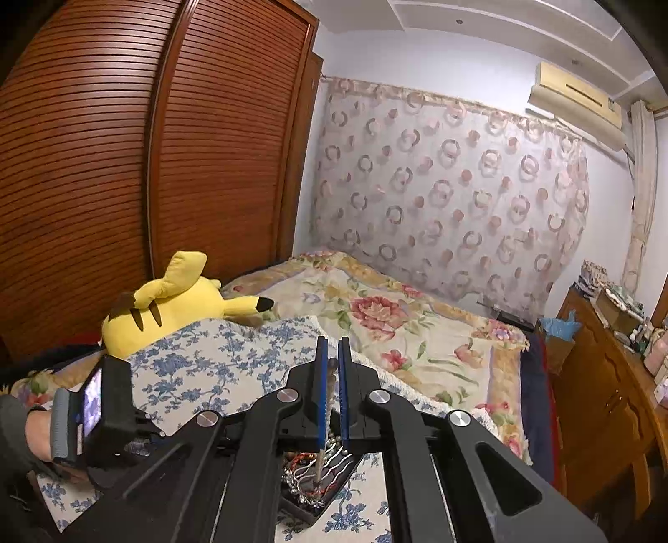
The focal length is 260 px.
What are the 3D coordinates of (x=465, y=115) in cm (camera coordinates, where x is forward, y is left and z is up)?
(142.6, -98.5, 124.0)

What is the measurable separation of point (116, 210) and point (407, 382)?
110.4 cm

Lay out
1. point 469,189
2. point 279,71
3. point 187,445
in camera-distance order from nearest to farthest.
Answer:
1. point 187,445
2. point 279,71
3. point 469,189

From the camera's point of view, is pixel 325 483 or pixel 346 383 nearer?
pixel 346 383

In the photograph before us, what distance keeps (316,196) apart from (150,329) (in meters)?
1.947

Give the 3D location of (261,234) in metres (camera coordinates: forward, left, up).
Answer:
(1.264, 0.362, 0.240)

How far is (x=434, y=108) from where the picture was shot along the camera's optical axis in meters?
1.517

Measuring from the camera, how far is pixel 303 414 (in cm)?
7.5

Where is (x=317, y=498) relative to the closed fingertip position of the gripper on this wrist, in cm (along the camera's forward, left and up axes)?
(7.8, 1.8, -20.1)

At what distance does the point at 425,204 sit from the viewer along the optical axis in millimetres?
1819

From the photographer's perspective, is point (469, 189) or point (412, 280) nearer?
point (469, 189)

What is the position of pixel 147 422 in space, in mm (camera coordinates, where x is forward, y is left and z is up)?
(206, 214, -162)

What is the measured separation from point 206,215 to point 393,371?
90.9cm

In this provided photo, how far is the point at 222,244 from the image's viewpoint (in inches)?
41.27

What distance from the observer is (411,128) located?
5.438ft

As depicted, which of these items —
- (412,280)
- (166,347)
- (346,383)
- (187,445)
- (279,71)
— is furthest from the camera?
(412,280)

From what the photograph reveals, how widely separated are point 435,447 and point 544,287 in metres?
2.140

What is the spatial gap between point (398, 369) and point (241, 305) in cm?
54.8

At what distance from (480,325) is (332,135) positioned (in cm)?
185.0

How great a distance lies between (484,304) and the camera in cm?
182.1

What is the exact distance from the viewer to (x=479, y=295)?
5.987 ft

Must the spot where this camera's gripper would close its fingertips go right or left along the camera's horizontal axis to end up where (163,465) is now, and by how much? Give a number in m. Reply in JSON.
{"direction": "left", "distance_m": 0.046}

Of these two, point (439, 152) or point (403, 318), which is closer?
point (403, 318)

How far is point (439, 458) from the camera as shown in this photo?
6.1 cm

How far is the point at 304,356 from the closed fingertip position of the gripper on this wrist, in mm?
603

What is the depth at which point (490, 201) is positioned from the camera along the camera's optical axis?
1.567m

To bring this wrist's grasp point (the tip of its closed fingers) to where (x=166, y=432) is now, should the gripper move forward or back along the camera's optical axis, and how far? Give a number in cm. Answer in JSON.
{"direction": "forward", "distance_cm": 11.2}
